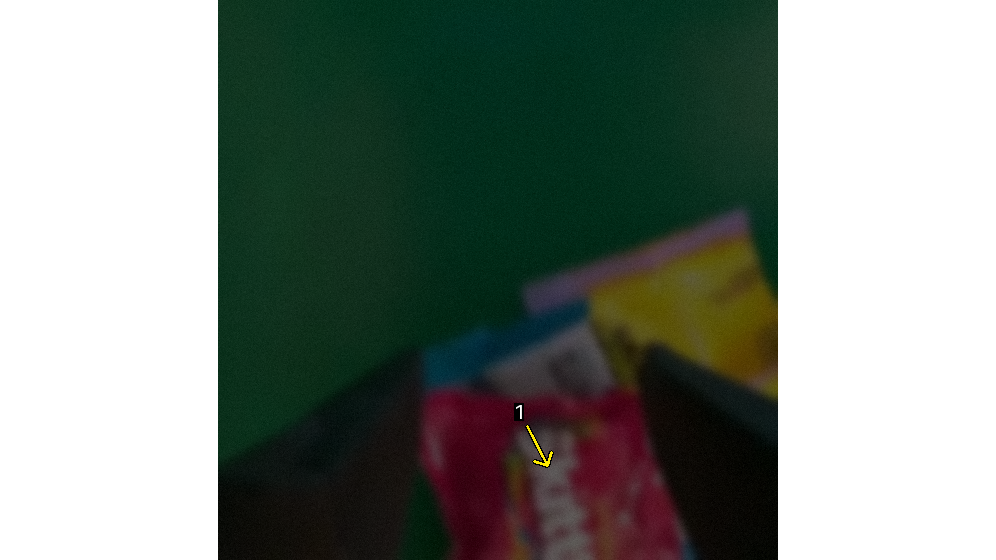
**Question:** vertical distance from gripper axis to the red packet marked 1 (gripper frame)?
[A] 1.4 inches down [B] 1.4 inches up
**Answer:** A

